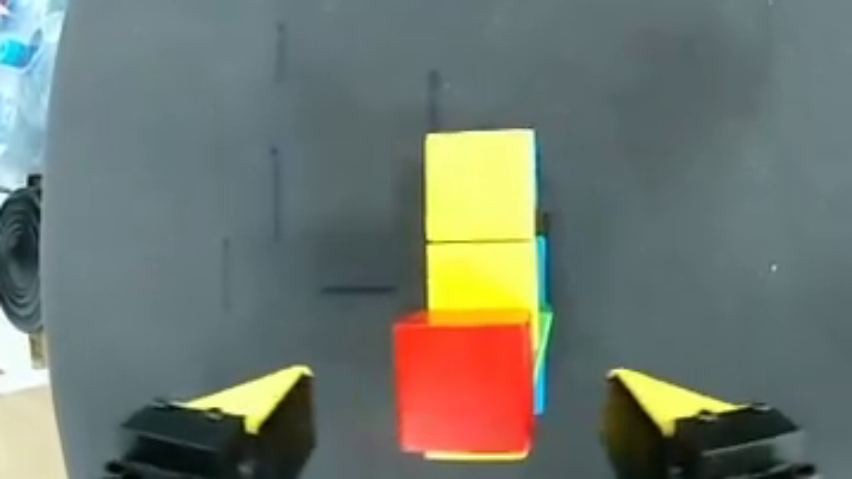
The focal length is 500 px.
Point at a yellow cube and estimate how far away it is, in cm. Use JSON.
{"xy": [477, 172], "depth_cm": 13.8}
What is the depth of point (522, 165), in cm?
13.7
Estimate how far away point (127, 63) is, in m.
0.272
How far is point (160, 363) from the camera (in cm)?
24.5
